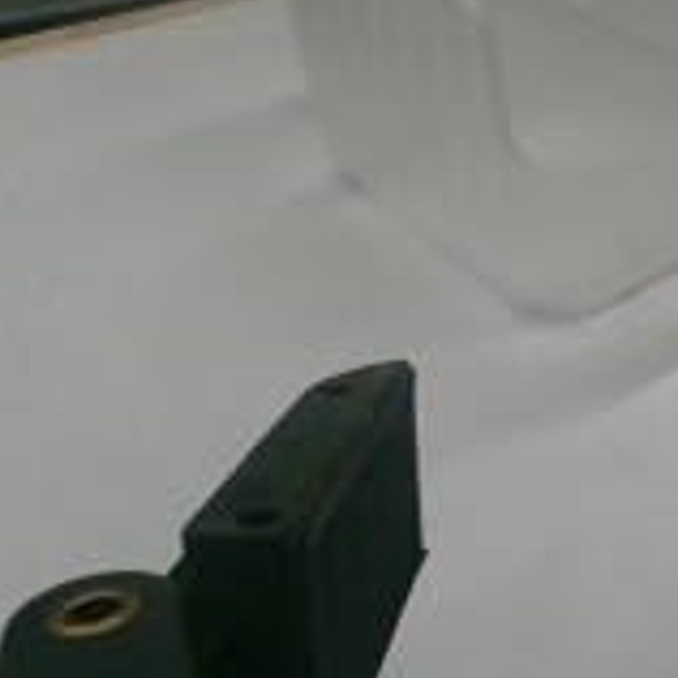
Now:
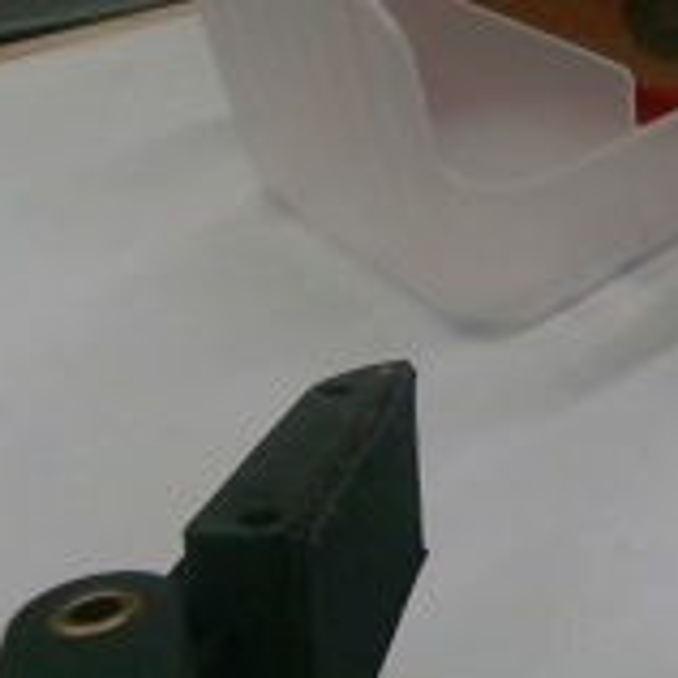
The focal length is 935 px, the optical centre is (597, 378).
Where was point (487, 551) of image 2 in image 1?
[545, 532]
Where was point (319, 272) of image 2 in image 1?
[388, 252]
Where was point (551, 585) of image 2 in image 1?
[607, 568]
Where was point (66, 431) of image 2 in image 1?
[144, 396]
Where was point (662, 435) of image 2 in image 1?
out of view
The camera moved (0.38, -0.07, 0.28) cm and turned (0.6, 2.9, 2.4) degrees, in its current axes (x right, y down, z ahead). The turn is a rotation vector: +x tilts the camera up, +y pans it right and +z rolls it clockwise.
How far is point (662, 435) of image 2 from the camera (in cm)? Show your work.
In image 1: out of view, so can't triangulate
Estimated depth ≈ 23.7 cm
